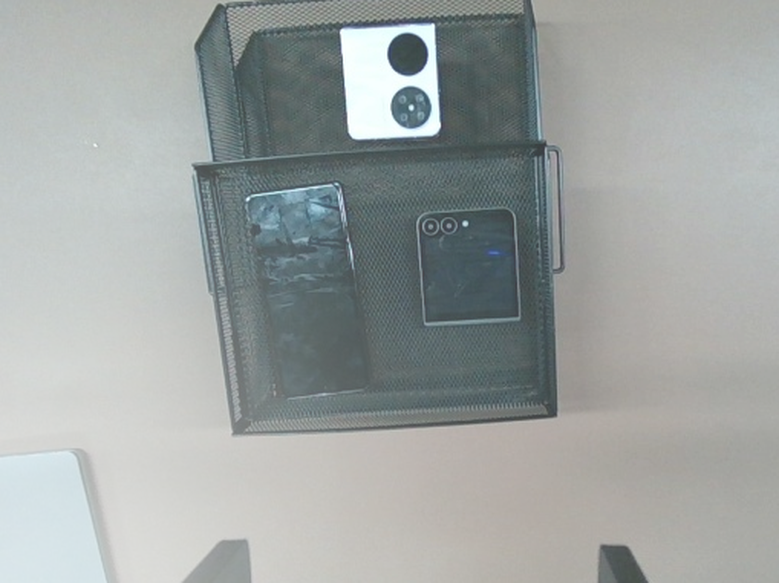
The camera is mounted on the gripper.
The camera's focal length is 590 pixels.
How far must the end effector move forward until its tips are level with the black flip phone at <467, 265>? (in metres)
0.277

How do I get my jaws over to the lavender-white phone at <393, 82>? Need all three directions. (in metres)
0.046 to the left; 0.231 up; 0.335 forward

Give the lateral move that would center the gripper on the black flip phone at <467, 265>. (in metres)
0.012 to the right

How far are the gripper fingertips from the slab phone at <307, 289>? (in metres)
0.316

